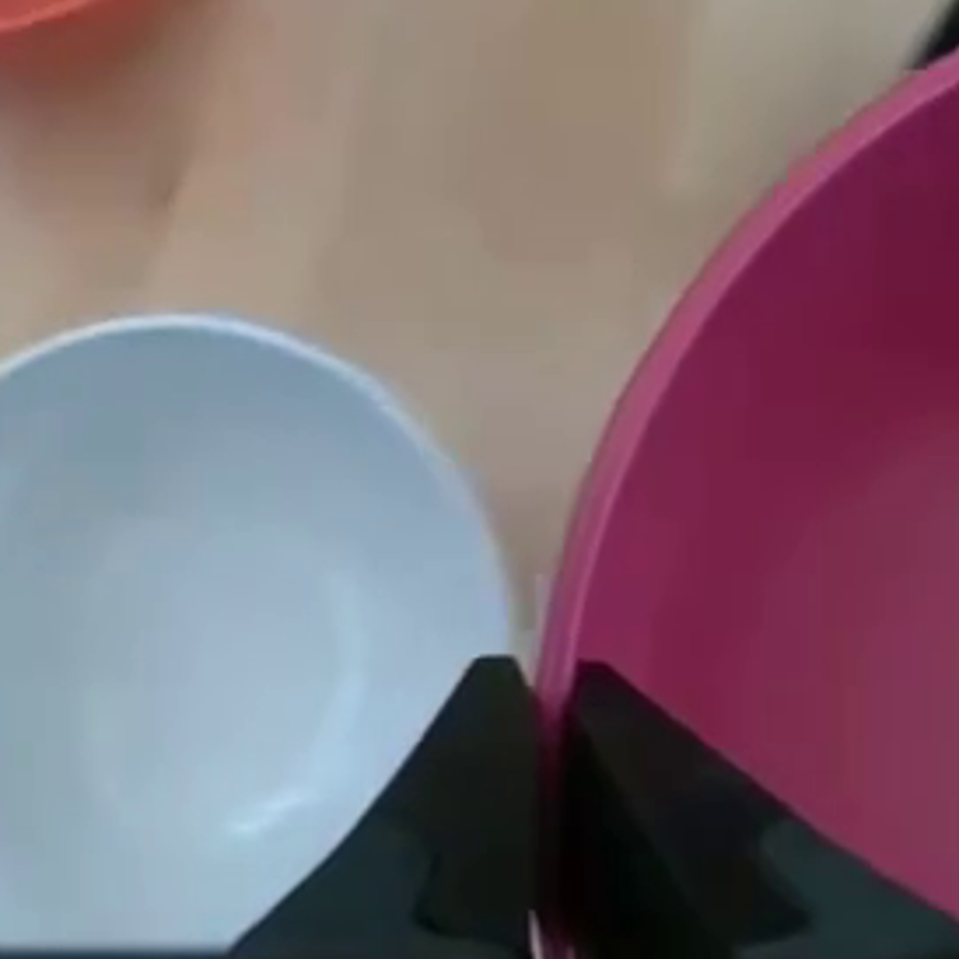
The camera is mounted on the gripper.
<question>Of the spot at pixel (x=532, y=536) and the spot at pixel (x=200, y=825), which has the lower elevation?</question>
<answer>The spot at pixel (x=532, y=536)</answer>
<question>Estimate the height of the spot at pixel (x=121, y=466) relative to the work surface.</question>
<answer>4.5 centimeters</answer>
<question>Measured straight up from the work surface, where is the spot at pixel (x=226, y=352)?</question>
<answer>7.0 centimeters</answer>
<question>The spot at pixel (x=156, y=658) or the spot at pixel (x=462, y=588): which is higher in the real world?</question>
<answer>The spot at pixel (x=462, y=588)</answer>
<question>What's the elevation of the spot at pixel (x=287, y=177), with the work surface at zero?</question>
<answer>0.0 centimeters</answer>
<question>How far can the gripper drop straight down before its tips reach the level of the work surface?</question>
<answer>22.5 centimeters</answer>
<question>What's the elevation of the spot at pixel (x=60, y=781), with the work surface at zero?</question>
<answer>4.2 centimeters</answer>
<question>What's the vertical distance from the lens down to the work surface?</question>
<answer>33.3 centimeters</answer>
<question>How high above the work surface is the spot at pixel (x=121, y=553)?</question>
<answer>2.9 centimeters</answer>
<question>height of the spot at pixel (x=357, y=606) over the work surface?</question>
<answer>3.2 centimeters</answer>
